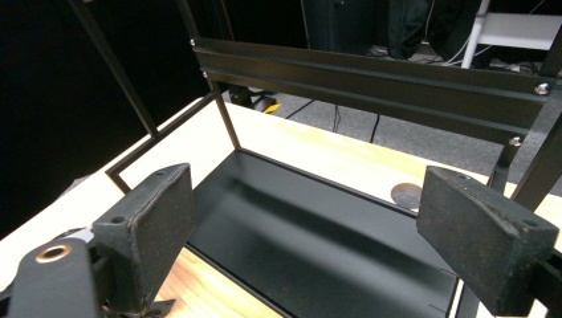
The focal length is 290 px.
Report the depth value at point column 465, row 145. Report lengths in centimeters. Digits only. 142.3
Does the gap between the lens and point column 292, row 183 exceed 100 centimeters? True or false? False
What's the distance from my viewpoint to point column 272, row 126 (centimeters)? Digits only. 57.9
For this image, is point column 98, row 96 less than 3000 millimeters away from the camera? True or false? True
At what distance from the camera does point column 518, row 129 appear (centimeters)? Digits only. 22.0
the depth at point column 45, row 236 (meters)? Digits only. 0.458
